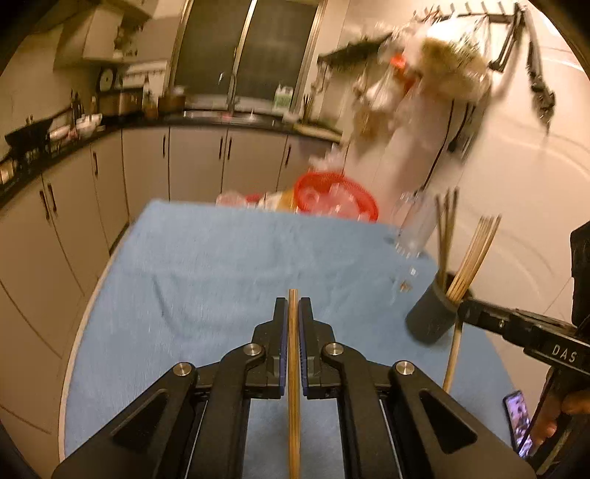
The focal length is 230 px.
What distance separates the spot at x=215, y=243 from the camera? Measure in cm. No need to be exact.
Depth: 38cm.
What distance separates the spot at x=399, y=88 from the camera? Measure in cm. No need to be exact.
Depth: 68cm.
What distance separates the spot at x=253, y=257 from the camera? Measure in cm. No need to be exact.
Depth: 38cm.
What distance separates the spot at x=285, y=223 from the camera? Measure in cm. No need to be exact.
Depth: 49cm.
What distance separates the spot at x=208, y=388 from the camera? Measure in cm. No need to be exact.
Depth: 6cm.
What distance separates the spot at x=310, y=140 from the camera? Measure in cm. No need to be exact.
Depth: 130cm.
